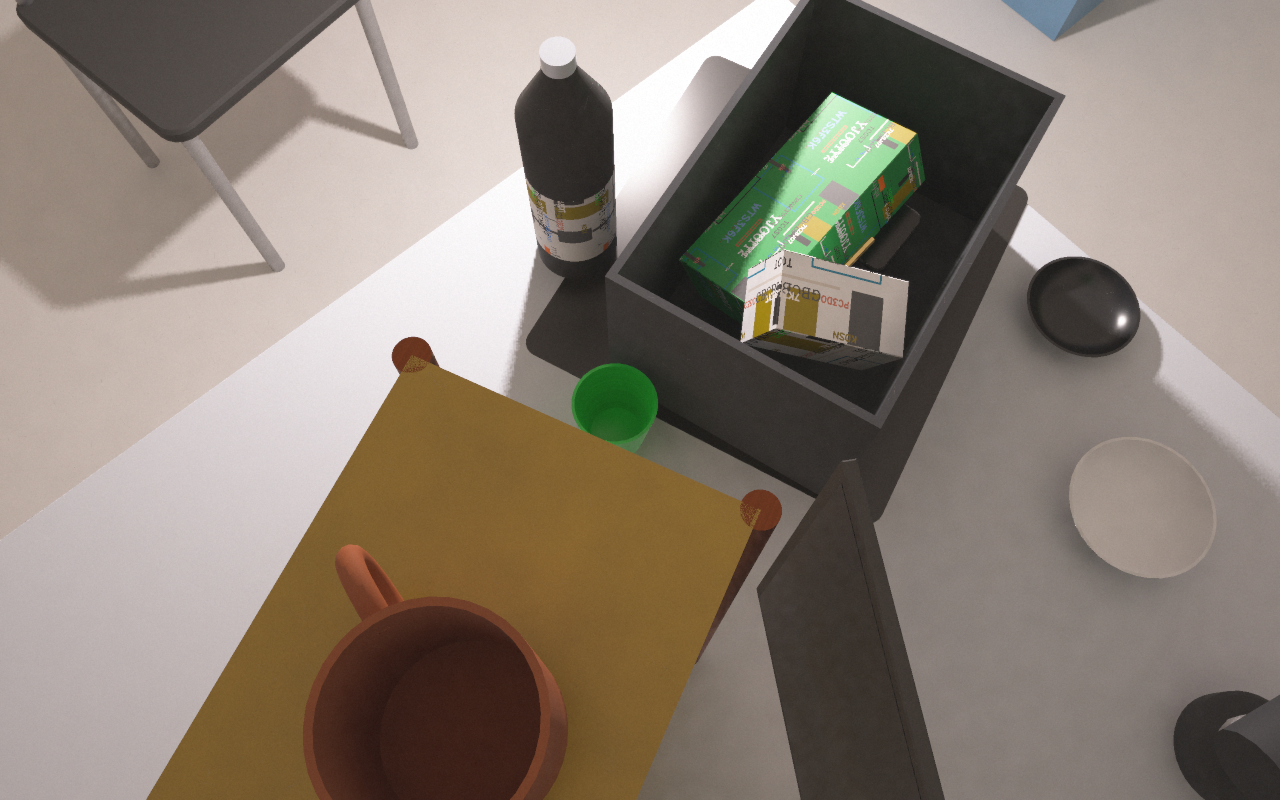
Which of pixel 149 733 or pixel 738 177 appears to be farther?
pixel 738 177

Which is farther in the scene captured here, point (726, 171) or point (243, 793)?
point (726, 171)

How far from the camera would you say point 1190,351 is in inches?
41.35

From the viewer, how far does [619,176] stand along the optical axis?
1.124m

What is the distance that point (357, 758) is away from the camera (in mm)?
346

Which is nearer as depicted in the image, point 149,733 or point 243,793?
point 243,793

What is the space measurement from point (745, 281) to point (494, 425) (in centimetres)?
49.8

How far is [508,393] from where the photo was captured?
1027 millimetres

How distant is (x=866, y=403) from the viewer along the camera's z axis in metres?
1.022

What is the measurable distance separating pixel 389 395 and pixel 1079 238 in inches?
74.18

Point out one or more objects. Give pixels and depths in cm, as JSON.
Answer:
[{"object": "mug", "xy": [430, 701], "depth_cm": 38.8}, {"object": "box", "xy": [824, 311], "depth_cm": 81.9}]

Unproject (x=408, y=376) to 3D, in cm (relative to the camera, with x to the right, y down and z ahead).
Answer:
(-10.4, -1.1, 44.2)

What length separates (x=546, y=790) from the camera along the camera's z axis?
36.5cm

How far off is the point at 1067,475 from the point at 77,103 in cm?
209.8

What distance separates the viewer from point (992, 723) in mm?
913

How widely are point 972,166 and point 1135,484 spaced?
36.6 centimetres

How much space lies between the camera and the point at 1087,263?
3.492ft

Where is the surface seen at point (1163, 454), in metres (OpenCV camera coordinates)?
(0.523, 0.054, 0.979)
